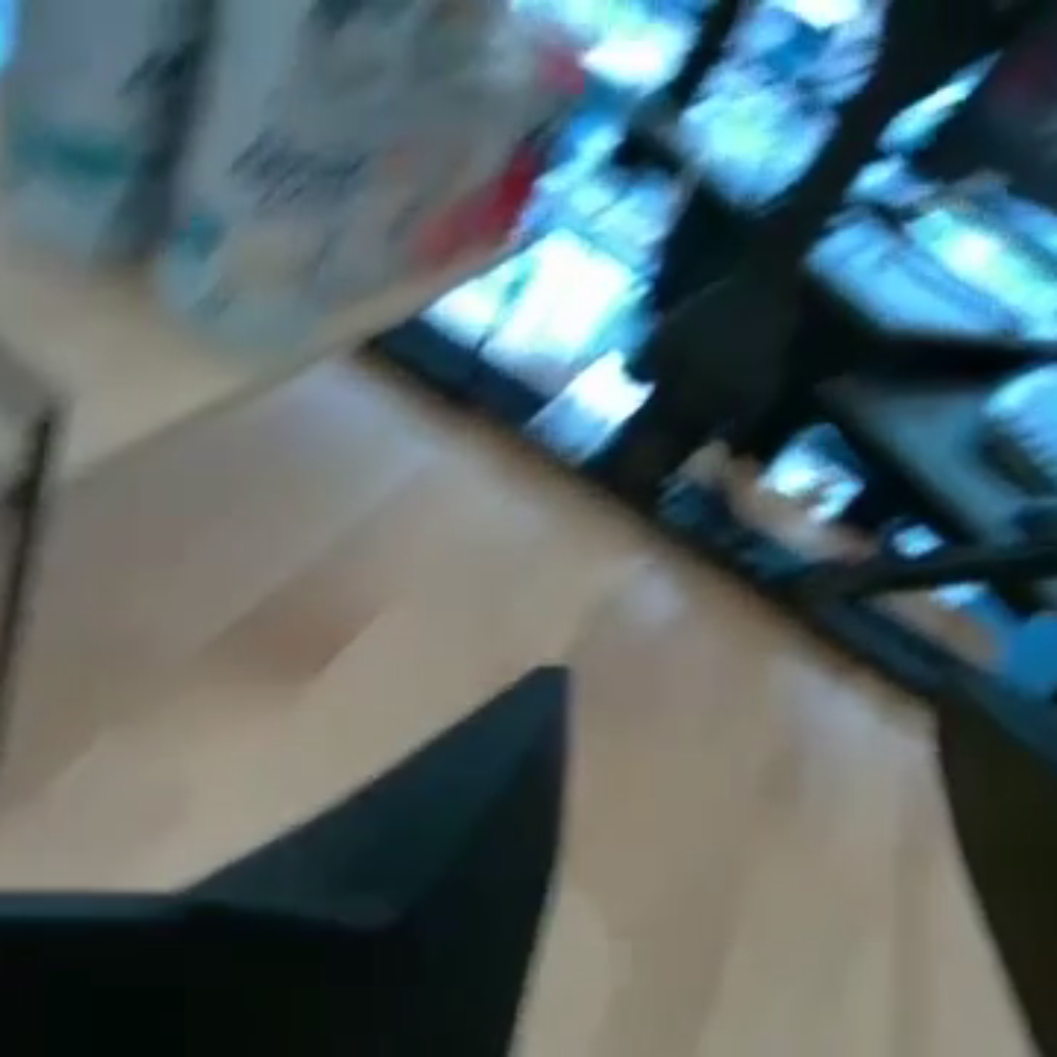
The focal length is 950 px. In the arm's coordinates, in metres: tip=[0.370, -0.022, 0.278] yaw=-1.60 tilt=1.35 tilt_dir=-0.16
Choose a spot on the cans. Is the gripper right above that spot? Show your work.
Cans: at (259, 148)
Where the gripper would land: below the picture
Error right in the picture ≈ -0.126 m
Error up in the picture ≈ 0.242 m
Picture right, in the arm's axes = (cos(yaw), sin(yaw)) = (cos(-1.60), sin(-1.60)) = (-0.029, -1.000)
Picture up, in the arm's axes = (-sin(yaw), cos(yaw)) = (1.000, -0.029)
Move = error right × picture right + error up × picture up = -0.126 × (-0.029, -1.000) + 0.242 × (1.000, -0.029) = (0.246, 0.119) m
Goal = tip + move = (0.370, -0.022) + (0.246, 0.119) = (0.616, 0.097) m
Length of the move = √(0.246² + 0.119²) = 0.273 m
Lined up (within 0.02 m)? 0.273 ≥ 0.02, so no
